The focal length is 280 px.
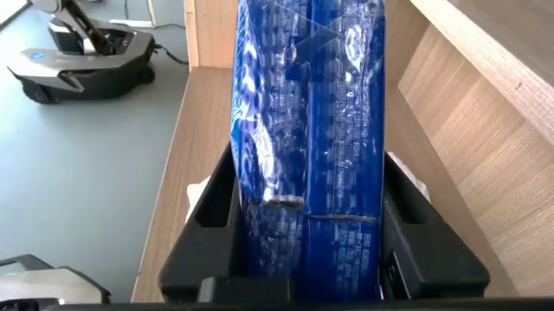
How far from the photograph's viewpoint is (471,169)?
464mm

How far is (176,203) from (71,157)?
1274mm

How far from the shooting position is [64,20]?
149.4 centimetres

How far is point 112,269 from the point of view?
3.368 ft

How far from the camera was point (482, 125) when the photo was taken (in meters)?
0.448

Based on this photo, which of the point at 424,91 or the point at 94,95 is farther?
the point at 94,95

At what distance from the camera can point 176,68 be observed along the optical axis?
1.939 meters

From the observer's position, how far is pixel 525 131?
0.381m

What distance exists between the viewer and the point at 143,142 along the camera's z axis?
1.459 m

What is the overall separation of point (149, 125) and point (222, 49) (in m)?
1.106

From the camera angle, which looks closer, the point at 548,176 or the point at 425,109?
the point at 548,176

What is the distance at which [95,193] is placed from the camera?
48.78 inches

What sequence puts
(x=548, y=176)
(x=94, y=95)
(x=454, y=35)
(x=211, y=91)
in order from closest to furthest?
(x=454, y=35)
(x=548, y=176)
(x=211, y=91)
(x=94, y=95)

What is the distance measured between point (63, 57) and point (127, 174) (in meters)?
0.832

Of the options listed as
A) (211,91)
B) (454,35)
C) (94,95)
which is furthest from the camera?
(94,95)

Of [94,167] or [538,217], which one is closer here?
[538,217]

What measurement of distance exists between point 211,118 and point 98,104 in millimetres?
1429

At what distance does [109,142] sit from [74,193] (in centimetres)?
31.6

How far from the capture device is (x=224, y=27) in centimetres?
57.3

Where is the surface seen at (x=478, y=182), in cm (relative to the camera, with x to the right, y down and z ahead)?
(32.5, 4.6, 45.0)

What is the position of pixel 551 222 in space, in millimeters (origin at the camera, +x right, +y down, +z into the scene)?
(340, 85, 346)

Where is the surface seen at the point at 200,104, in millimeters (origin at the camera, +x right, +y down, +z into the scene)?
(-143, -94, 542)

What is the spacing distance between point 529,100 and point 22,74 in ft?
6.494
